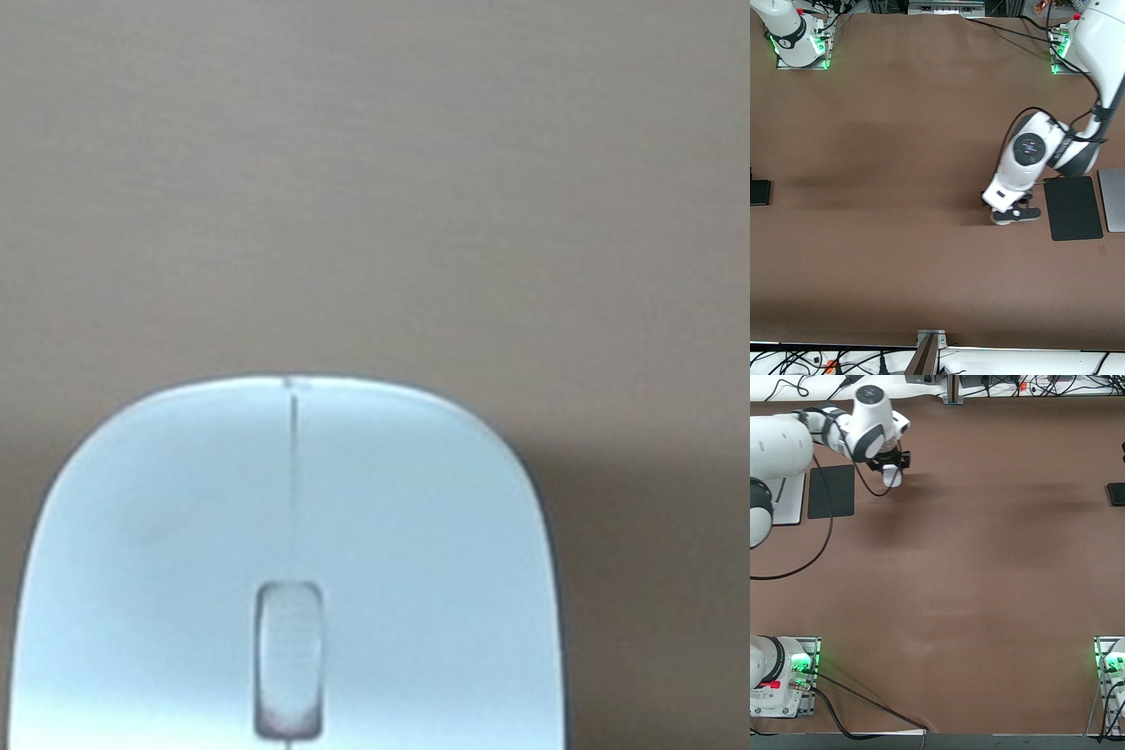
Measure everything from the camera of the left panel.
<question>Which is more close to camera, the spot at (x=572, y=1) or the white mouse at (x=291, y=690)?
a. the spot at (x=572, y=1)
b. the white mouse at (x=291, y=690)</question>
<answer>b</answer>
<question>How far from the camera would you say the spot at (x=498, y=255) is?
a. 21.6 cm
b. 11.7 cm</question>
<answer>a</answer>
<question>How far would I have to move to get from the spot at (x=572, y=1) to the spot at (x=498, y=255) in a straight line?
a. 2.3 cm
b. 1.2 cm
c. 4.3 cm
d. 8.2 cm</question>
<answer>c</answer>
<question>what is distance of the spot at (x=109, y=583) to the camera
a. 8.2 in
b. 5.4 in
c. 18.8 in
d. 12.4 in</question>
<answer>b</answer>
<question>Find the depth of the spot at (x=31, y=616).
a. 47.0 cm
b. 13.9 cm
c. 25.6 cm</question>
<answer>b</answer>
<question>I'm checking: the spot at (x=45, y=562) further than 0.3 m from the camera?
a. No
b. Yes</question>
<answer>a</answer>
